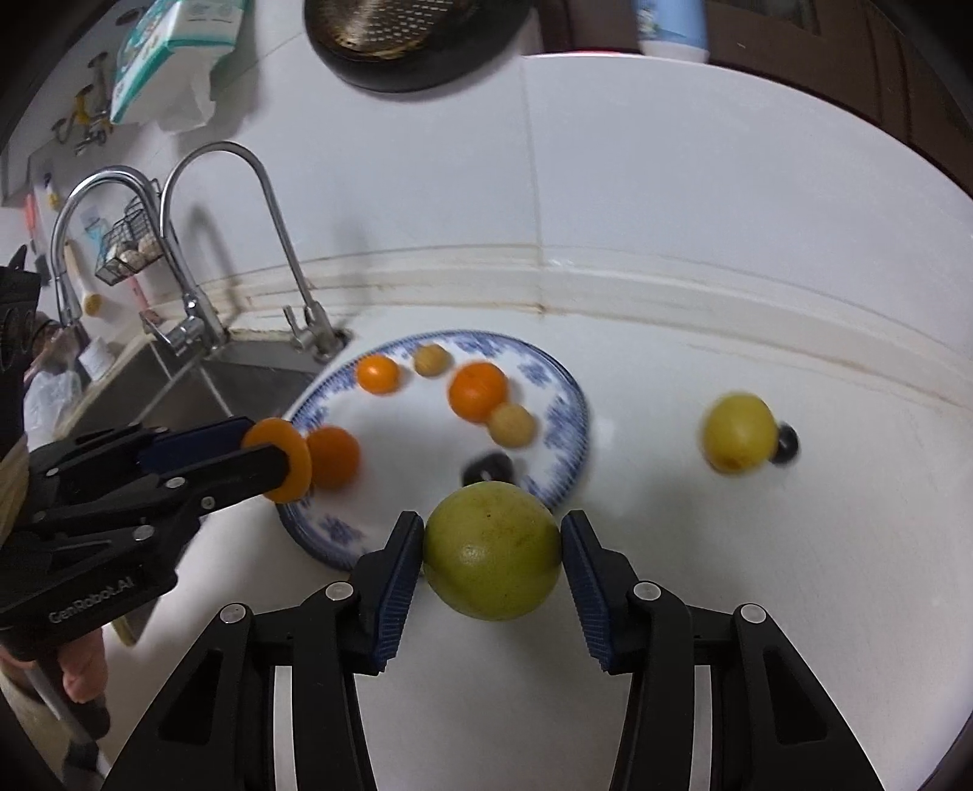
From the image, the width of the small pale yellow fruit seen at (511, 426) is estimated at 3.0 centimeters.
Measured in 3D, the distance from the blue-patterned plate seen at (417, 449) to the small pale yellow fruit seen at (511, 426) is 6.6 centimeters.
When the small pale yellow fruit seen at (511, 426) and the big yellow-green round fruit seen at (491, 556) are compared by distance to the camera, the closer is the big yellow-green round fruit.
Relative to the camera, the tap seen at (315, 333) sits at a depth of 35.2 centimeters.
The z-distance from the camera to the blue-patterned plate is 24.4 centimeters.
